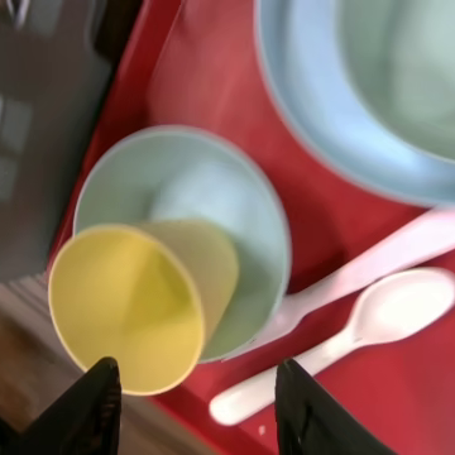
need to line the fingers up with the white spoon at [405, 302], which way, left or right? right
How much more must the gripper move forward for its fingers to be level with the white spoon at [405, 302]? Approximately 9.7 centimetres.
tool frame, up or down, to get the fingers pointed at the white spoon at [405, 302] Down.
